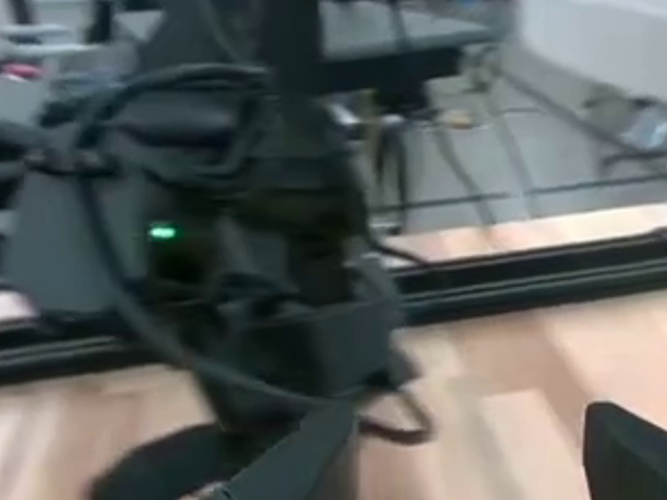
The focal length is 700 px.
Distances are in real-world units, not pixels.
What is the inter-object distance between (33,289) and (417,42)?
78.9 cm

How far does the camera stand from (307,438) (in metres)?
0.089

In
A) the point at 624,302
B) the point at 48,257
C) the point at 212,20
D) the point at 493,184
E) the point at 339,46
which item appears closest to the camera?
the point at 48,257

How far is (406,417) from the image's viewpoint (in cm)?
46.4

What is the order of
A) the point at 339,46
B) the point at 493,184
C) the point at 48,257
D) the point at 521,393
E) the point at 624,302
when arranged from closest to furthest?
the point at 48,257 → the point at 521,393 → the point at 624,302 → the point at 339,46 → the point at 493,184

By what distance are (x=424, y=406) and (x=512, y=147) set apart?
314.0 centimetres

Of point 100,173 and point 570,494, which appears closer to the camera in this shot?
point 100,173

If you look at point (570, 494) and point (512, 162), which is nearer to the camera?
point (570, 494)

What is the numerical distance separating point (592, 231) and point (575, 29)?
1.892ft

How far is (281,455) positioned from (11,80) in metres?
1.289

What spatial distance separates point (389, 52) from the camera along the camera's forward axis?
3.137ft

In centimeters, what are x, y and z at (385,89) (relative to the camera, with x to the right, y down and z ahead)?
(7.3, -21.8, 97.4)

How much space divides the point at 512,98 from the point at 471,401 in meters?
3.879

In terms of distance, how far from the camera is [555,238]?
2.220 ft

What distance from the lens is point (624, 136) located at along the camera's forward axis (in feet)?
10.317

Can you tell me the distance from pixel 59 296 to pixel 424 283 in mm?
375

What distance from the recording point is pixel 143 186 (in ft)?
0.950

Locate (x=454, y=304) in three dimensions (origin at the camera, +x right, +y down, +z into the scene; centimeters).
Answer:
(10.1, 4.6, 57.3)

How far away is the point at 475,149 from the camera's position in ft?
11.449

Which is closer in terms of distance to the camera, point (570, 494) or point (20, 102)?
point (570, 494)

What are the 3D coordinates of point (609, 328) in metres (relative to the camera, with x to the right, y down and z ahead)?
(0.222, 0.063, 0.541)

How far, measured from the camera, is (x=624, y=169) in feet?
10.399

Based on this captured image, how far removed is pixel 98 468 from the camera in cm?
45.3
